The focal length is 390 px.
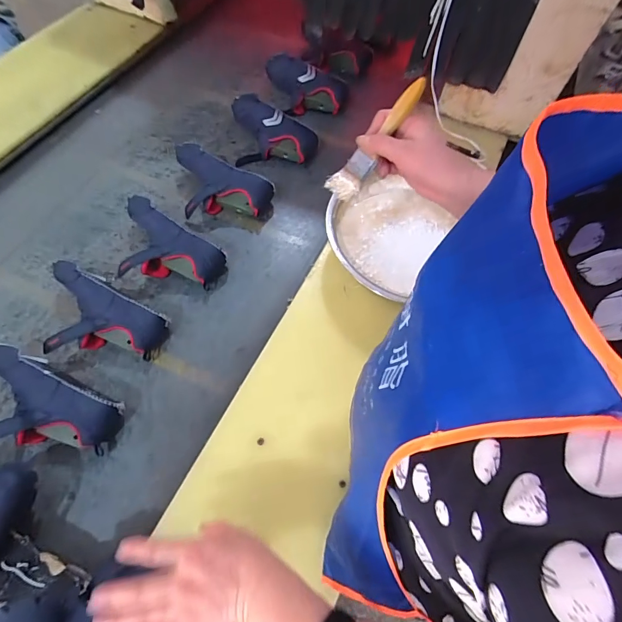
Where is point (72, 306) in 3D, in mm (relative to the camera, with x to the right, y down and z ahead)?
(-476, -8, 769)

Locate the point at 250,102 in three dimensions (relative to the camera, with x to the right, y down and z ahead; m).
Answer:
(-0.153, -0.530, 0.976)

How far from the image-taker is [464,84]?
93.7 centimetres

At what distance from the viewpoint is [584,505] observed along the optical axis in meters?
0.139

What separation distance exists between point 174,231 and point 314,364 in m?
0.387

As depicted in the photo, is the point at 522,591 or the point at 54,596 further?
the point at 54,596

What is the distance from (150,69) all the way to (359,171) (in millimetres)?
1014

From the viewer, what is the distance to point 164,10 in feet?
3.918

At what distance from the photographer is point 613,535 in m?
0.129

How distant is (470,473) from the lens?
0.628ft

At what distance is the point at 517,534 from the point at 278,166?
0.949m

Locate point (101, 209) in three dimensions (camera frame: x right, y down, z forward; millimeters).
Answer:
(-488, -235, 897)

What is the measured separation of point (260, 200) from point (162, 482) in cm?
61.2

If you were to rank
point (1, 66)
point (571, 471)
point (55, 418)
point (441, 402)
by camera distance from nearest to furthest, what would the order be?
point (571, 471) < point (441, 402) < point (55, 418) < point (1, 66)

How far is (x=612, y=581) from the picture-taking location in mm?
125

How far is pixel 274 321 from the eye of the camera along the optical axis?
0.773m

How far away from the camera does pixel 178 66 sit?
1.191 metres

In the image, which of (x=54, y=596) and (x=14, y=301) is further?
(x=14, y=301)

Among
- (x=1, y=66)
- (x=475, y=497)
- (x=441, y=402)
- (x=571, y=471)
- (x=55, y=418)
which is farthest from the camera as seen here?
(x=1, y=66)

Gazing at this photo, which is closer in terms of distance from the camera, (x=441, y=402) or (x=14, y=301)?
(x=441, y=402)

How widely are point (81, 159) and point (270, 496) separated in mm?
973

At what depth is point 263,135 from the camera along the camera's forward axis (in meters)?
0.978

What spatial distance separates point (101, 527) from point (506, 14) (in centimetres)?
119.1
